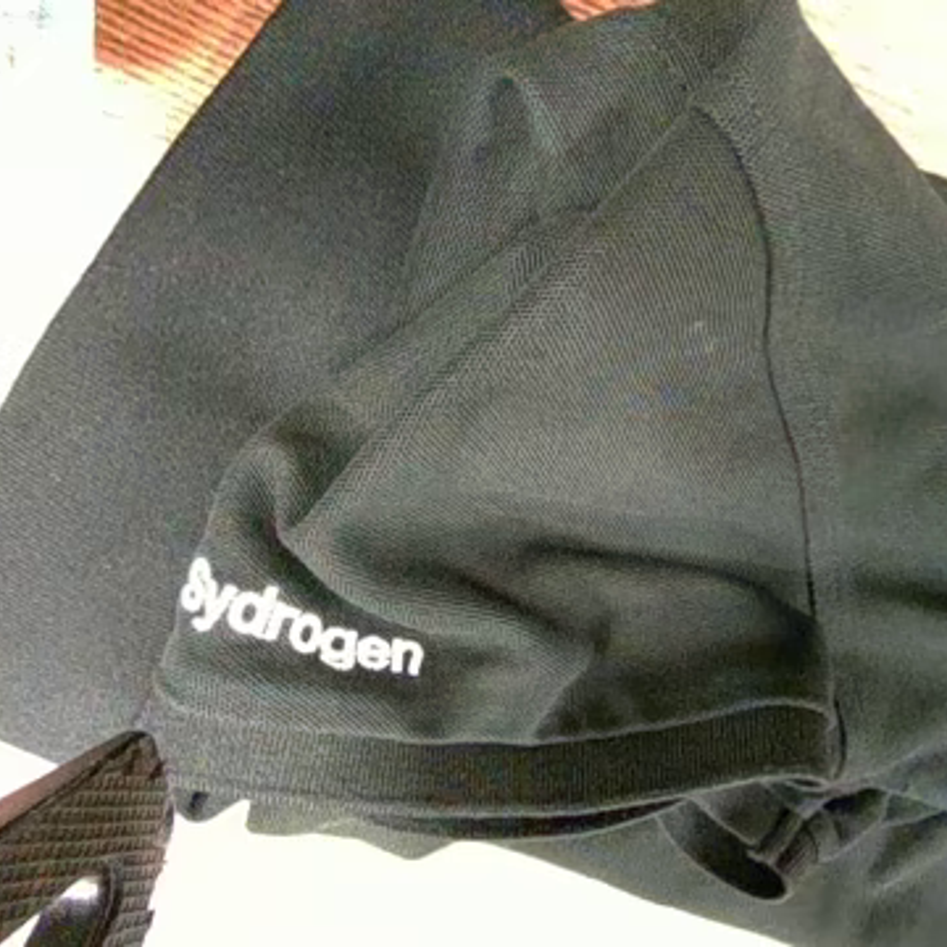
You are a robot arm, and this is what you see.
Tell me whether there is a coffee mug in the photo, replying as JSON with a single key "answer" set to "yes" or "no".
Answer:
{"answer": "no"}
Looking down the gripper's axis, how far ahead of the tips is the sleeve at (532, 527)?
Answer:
About 0.098 metres.
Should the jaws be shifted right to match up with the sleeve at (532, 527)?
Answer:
No.
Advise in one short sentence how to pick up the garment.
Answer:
Pinch the fabric gently at the ribbed cuff and lift slowly so that it doesn't slip or bunch up.
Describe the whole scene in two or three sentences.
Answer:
A dark knit garment lies on a bright white surface, with a short sleeve that has a ribbed cuff and white lettering near its edge. A dark, ridged gripper finger reaches in from the lower left next to the cuff. Some orange-brown striped texture shows at the top of the view.
